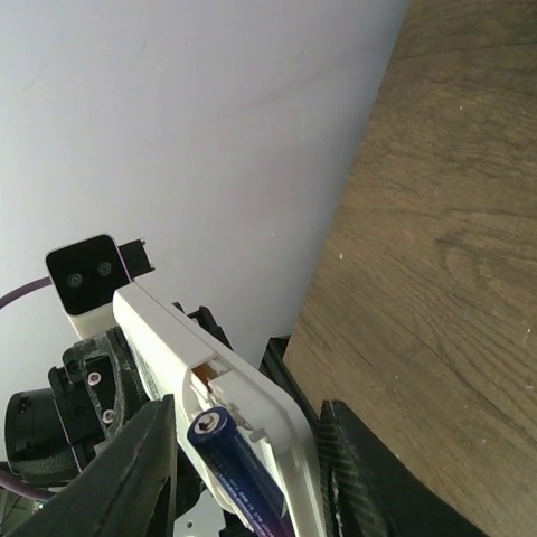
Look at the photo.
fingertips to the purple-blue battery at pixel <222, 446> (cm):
1
